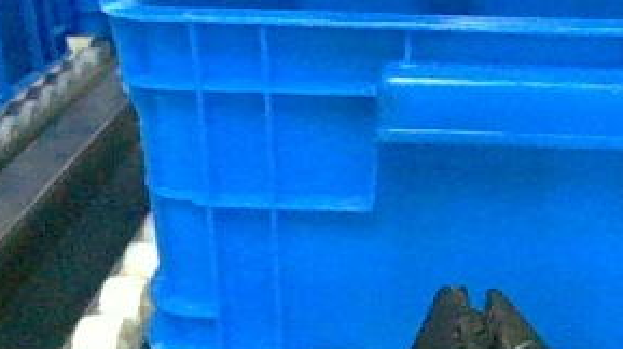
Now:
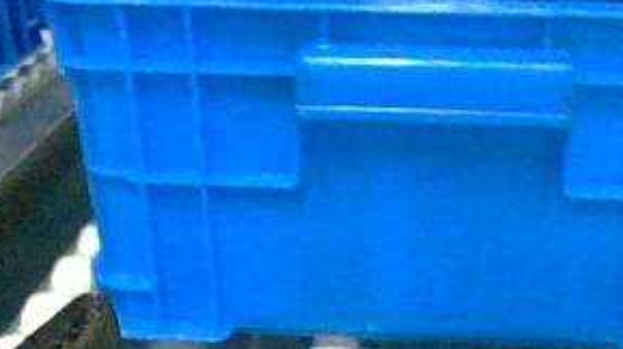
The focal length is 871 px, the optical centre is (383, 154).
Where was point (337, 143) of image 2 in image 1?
[415, 165]
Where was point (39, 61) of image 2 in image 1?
[65, 69]
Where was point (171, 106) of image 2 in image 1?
[242, 127]
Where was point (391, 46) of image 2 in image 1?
[477, 66]
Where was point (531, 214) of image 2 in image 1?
[614, 238]
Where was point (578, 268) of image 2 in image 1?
out of view
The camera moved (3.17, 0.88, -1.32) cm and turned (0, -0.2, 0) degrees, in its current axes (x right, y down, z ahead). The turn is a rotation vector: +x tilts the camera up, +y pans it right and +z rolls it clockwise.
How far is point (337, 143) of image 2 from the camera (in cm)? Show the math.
In image 1: (415, 165)
Lens distortion: small
With the camera's turn undone = (415, 165) rotated by (0, 0.2, 0) degrees = (418, 165)
Shift in x = 418 - 337 = 81 px
Pixels from centre = 418 - 383 = 35 px
Depth = (focal length × move right - pixels from centre × move ahead) / shift = (871 × 3.17 - 35 × (-1.32)) / 81 = (2761.07 - (-46.2)) / 81 = 2807.27 / 81 = 34.7 cm
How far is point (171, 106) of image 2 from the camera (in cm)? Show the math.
In image 1: (242, 127)
Lens distortion: small
With the camera's turn undone = (242, 127) rotated by (0, 0.2, 0) degrees = (245, 127)
Shift in x = 245 - 171 = 74 px
Pixels from centre = 245 - 383 = -138 px
Depth = (focal length × move right - pixels from centre × move ahead) / shift = (871 × 3.17 - (-138) × (-1.32)) / 74 = (2761.07 - 182.16) / 74 = 2578.91 / 74 = 34.9 cm
